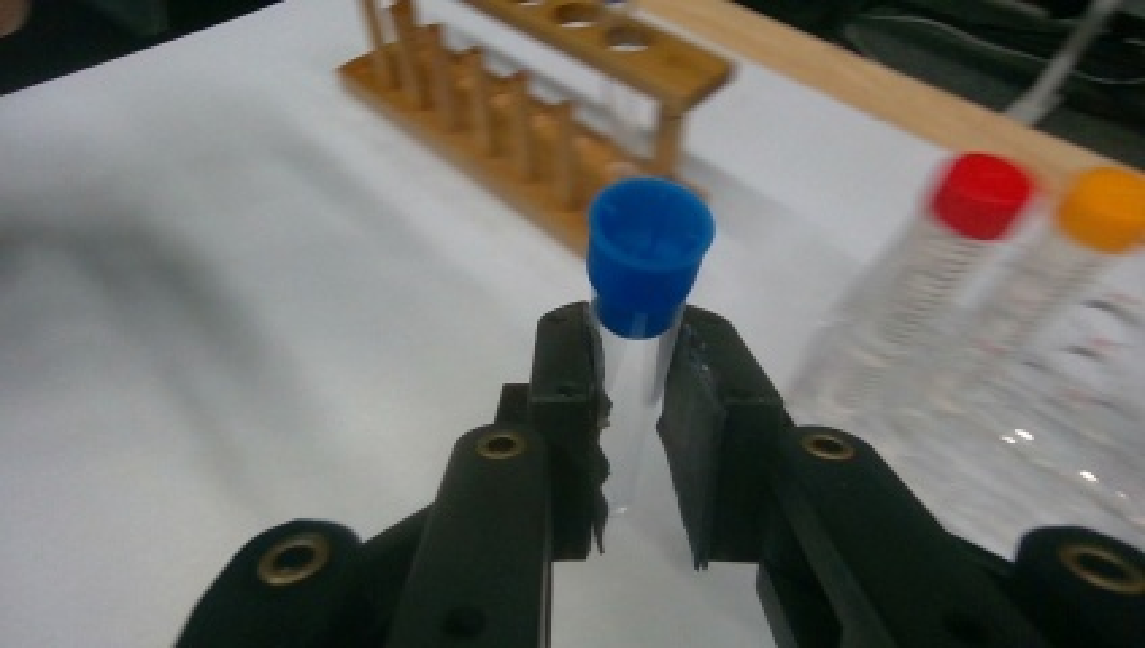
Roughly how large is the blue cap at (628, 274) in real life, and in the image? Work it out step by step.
Actual size ~ 1.9 cm
Opposite edges: (606, 326), (669, 182)
Size in the image = sqrt((669 - 606)**2 + (326 - 182)**2) = 157 px
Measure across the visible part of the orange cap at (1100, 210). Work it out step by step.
Actual size ~ 2.0 cm
Opposite edges: (1100, 168), (1100, 249)
Size in the image = 249 - 168 = 81 px
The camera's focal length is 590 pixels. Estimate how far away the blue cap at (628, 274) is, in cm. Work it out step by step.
Depth = focal length * actual size / size in the image = 590 * 1.9 / 157 = 7.1 cm
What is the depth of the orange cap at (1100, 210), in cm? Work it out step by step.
Depth = focal length * actual size / size in the image = 590 * 2.0 / 81 = 14.6 cm
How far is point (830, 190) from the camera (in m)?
0.321
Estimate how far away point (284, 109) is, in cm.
36.9
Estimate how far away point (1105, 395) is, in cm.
16.6
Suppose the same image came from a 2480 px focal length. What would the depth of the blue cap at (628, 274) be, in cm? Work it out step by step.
Depth = focal length * actual size / size in the image = 2480 * 1.9 / 157 = 30.0 cm
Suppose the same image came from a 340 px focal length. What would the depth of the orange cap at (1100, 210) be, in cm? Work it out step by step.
Depth = focal length * actual size / size in the image = 340 * 2.0 / 81 = 8.4 cm
